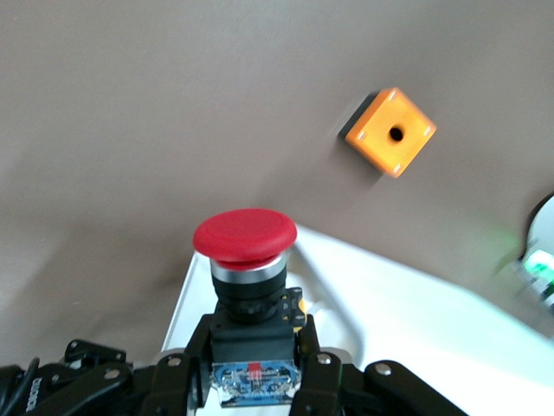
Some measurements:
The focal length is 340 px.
<question>Along the viewing direction, how far away is the red button at (244, 238)? No need to be exact. Reply in plain English.</question>
<answer>121 millimeters from the camera.</answer>
<question>What is the distance between the red button at (244, 238) and the spot at (390, 367), measured point to point? No need to be exact. Reply in plain English.</question>
<answer>approx 64 millimeters</answer>
<question>what is distance of the spot at (512, 68) to the camera
No need to be exact. Reply in plain English.</question>
<answer>471 millimeters or so.</answer>
<question>From where this photo was taken, how far away is the spot at (336, 55)? No need to be exact. Reply in plain English.</question>
<answer>About 424 millimeters from the camera.</answer>
<question>What's the z-distance of the spot at (108, 303) from the camera? No need to be exact. Reply in plain English.</question>
<answer>I'd say 459 millimeters.</answer>
<question>Depth check: is the spot at (390, 367) in front of the spot at (421, 202) from the camera's point of view? Reply YES or NO.</question>
<answer>YES</answer>
